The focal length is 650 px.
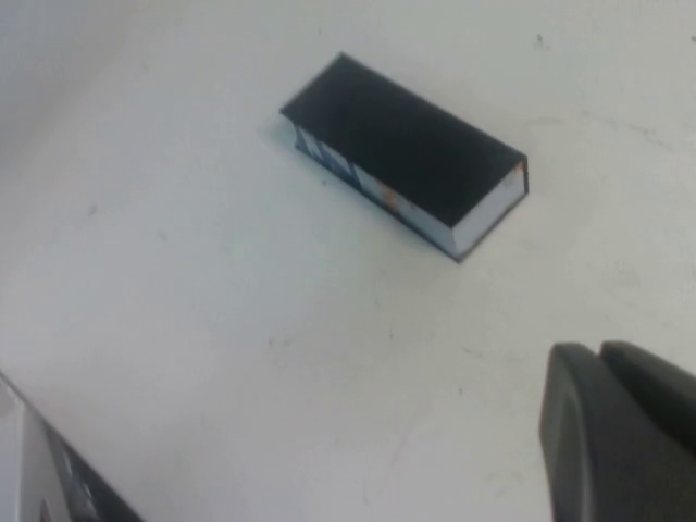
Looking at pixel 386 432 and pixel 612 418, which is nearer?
pixel 612 418

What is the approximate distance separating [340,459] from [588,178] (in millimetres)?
233

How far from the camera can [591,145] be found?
43.0 centimetres

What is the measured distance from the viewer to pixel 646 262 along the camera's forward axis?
38.0cm

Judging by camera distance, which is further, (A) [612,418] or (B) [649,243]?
(B) [649,243]

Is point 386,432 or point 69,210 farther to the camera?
point 69,210

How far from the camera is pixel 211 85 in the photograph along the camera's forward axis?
565 millimetres

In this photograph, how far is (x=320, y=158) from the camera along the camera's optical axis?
473mm

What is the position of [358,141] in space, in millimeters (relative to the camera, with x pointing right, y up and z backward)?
(13, 85, -439)

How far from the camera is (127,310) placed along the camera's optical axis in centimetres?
46.2

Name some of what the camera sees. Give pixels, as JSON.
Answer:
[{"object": "glasses case", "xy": [407, 153]}]

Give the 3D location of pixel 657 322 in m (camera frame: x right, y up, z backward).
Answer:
(0.174, -0.030, -0.361)

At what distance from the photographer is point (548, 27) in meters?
0.491

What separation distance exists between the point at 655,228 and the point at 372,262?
0.170 metres

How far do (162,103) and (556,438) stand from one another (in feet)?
1.728

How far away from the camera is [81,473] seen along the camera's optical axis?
0.405 metres

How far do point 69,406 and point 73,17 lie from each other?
435 mm

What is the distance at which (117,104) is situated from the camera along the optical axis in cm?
58.5
